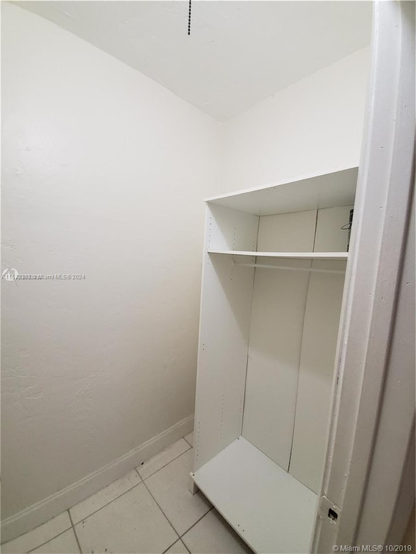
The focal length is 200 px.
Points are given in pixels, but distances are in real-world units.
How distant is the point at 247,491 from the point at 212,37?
2.58 m

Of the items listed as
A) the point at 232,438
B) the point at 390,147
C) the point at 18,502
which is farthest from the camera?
the point at 232,438

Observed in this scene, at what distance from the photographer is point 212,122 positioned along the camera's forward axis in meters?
1.69

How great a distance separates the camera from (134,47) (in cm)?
112

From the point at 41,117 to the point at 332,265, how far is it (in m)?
1.73

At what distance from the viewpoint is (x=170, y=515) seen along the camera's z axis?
1.20m

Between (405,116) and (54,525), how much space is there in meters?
2.19

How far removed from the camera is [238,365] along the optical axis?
1.56 m

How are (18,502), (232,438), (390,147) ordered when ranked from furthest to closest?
(232,438)
(18,502)
(390,147)

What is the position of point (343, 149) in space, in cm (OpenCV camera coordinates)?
(74, -70, 112)

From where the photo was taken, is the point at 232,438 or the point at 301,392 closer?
the point at 301,392

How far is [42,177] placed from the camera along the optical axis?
1.03 meters

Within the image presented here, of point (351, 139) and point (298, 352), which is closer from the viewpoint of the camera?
point (351, 139)

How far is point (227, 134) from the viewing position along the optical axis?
1696mm

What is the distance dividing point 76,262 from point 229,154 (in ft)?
4.66

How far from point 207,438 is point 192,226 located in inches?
60.2

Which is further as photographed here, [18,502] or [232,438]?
[232,438]

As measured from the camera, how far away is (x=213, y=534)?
1.13m

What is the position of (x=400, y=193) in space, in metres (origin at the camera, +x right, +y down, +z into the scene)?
(0.35, -0.15, 0.37)

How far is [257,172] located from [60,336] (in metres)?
1.67

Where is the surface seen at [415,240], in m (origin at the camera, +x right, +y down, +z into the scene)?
(0.37, -0.06, 0.36)

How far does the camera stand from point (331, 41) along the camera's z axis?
3.39ft

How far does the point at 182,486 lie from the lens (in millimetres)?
1365
